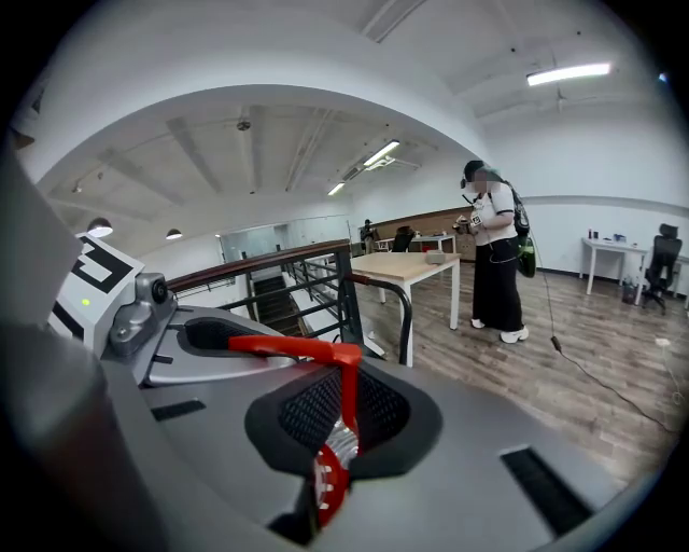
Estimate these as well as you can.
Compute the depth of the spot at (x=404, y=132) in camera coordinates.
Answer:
272.2 centimetres
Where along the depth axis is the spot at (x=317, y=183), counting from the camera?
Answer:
591.2 centimetres
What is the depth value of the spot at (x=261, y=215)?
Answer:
590.7 centimetres
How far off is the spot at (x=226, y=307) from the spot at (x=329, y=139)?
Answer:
425.5 centimetres
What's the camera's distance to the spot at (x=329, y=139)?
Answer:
322.2 centimetres
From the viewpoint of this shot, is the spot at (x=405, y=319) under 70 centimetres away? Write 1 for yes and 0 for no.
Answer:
1
